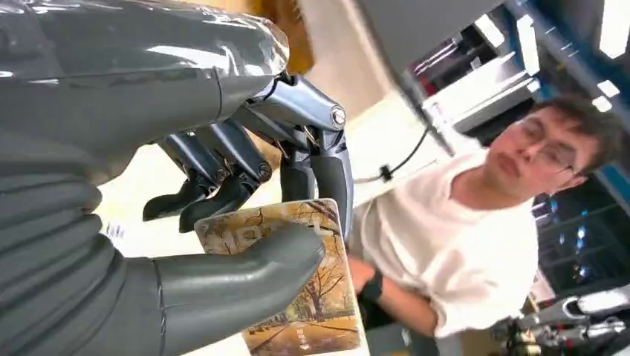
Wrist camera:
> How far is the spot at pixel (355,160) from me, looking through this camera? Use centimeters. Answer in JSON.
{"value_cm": 50.7}
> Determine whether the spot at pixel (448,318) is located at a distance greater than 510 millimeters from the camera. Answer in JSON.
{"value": true}
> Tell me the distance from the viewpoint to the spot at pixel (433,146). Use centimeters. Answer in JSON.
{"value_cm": 50.9}
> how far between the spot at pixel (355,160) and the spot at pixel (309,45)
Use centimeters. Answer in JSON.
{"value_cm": 46.3}
